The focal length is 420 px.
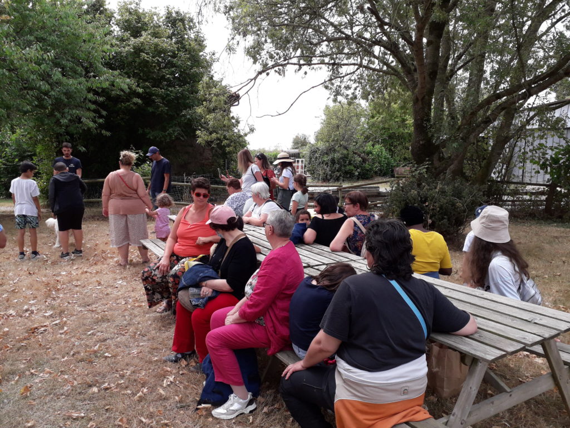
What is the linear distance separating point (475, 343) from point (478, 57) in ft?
28.3

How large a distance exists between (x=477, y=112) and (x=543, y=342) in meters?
7.03

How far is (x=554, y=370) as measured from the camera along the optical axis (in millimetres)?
2441

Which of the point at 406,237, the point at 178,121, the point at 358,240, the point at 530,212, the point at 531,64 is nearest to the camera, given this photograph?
the point at 406,237

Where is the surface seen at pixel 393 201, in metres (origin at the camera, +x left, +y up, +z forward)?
(-2.15, 0.25, 8.28)

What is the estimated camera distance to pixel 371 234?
2146mm

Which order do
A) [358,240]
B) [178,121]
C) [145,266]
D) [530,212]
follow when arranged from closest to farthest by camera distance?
[358,240] < [145,266] < [530,212] < [178,121]

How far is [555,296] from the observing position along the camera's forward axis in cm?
518

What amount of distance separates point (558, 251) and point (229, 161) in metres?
14.0

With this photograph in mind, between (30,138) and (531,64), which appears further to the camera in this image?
(30,138)

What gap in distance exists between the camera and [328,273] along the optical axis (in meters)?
2.56

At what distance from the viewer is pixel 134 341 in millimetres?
4191

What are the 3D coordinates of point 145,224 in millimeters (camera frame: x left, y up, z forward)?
(2253, -175, 6742)

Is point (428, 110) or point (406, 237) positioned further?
point (428, 110)

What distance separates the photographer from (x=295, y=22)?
8.06m

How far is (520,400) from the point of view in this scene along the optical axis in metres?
2.44

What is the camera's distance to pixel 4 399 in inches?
125

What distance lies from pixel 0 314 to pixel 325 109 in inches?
1194

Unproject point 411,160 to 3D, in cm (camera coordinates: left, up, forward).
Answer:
(-287, 120, 945)

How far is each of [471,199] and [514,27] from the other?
2890 mm

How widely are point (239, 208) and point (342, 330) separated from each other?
3.97 meters

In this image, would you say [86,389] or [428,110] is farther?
[428,110]

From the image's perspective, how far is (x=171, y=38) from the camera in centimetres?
1742
